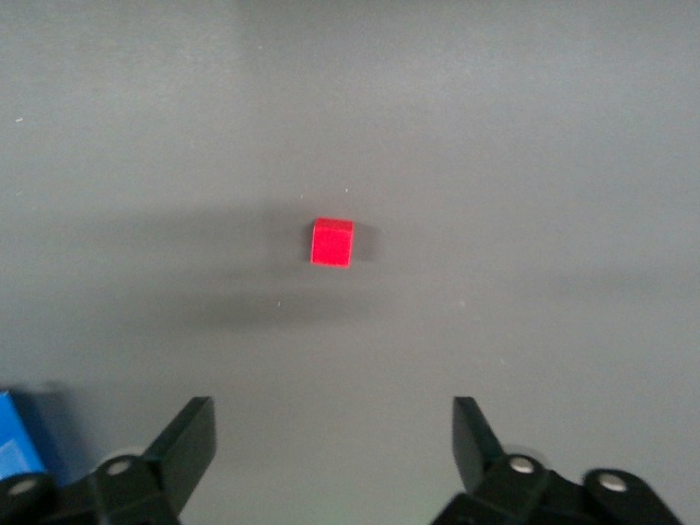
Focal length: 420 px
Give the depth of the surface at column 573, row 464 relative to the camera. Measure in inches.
20.2 inches.
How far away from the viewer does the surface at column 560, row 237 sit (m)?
0.417 meters.
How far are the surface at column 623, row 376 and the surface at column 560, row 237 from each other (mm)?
189 millimeters.
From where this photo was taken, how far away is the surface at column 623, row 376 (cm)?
47.0 centimeters.
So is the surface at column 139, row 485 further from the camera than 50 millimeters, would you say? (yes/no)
Yes.
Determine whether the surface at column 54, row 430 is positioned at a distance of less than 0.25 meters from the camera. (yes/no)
No.
